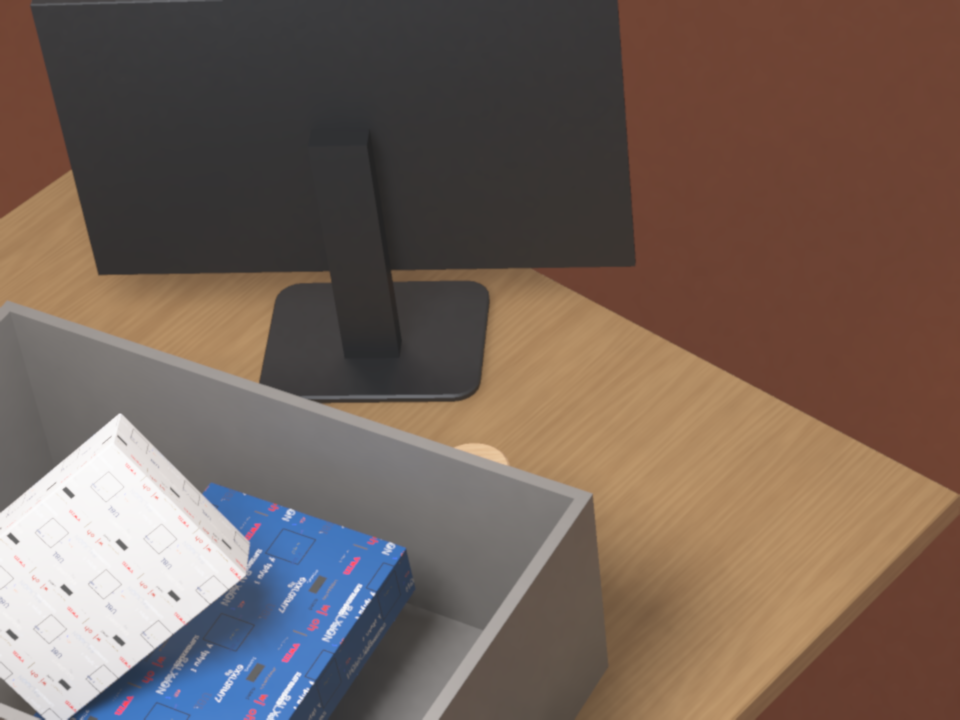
(1) What's the depth to the surface at column 358, row 104?
[a] 2.47 m
[b] 4.44 m
[c] 1.37 m
Solution: a
(2) distance camera the monitor at column 348, row 163
[a] 1.67 m
[b] 2.48 m
Solution: b
(3) Tell me the distance from the viewpoint to the surface at column 37, row 580.
[a] 0.53 m
[b] 1.07 m
[c] 2.15 m
Solution: c
